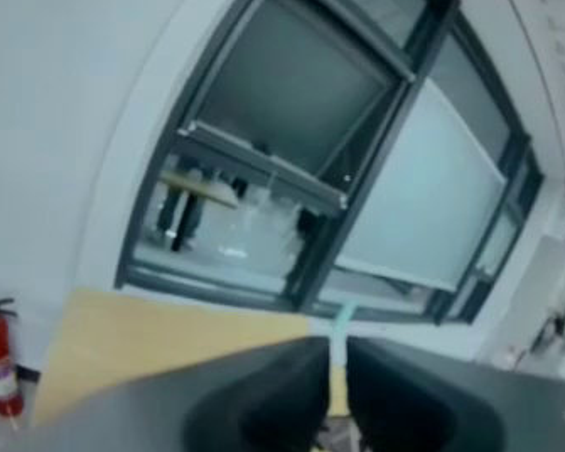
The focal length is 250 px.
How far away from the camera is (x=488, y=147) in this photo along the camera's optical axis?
5.661 ft

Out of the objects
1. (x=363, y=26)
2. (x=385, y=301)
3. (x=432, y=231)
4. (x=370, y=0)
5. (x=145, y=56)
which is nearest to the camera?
(x=145, y=56)

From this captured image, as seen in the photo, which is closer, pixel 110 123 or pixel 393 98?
pixel 110 123

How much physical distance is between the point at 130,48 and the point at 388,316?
227.6 centimetres

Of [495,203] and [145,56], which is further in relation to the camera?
[495,203]

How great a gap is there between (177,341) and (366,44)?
138.8cm

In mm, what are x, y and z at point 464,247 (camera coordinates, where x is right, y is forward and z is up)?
(1634, 1934, -215)

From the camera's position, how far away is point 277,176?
1114mm

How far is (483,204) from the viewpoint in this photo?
1821 mm

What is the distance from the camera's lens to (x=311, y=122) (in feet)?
4.32

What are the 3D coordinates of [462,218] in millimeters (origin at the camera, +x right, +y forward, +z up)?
(1488, 1778, 48)

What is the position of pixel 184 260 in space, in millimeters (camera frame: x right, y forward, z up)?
(-599, 1554, -212)

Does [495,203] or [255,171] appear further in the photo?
[495,203]

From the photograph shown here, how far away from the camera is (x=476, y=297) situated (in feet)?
8.07

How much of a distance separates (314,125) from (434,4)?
1138 millimetres

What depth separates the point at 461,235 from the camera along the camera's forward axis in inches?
72.85

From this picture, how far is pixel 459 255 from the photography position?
76.85 inches

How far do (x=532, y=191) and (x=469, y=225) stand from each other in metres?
1.41

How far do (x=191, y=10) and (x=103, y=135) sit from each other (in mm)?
409

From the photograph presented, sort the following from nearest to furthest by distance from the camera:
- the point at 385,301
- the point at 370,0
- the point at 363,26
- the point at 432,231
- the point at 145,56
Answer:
the point at 145,56, the point at 363,26, the point at 370,0, the point at 432,231, the point at 385,301

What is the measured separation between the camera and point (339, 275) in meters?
1.90

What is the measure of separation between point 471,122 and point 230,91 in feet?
5.85

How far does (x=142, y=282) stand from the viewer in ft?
3.72
